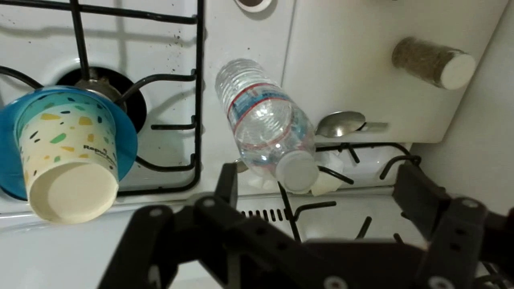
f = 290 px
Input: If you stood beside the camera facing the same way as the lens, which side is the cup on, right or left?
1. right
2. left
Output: 2. left
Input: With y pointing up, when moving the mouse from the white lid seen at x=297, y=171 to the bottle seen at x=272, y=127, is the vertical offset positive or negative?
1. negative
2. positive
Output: 2. positive
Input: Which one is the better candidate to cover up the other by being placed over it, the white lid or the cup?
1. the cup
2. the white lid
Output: 1. the cup
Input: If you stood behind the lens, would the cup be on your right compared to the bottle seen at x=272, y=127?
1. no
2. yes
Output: 1. no
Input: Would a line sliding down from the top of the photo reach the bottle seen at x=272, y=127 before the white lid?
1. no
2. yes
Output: 2. yes
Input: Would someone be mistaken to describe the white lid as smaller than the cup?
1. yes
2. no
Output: 2. no
